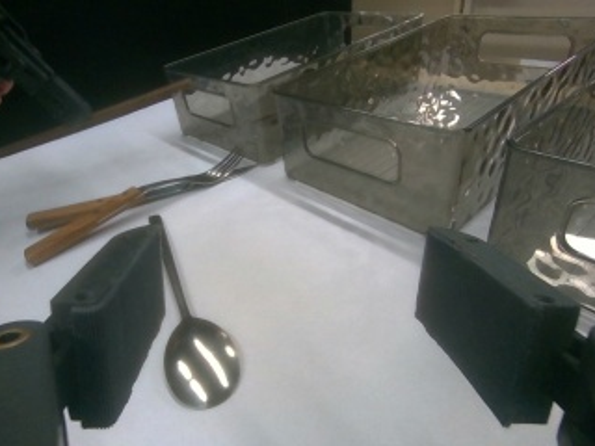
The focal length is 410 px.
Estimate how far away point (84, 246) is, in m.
0.315
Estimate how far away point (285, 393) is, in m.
0.191
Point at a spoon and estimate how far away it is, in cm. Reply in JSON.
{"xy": [201, 352], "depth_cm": 21.5}
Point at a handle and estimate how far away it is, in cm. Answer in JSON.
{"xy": [79, 229], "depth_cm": 31.2}
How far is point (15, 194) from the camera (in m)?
0.406
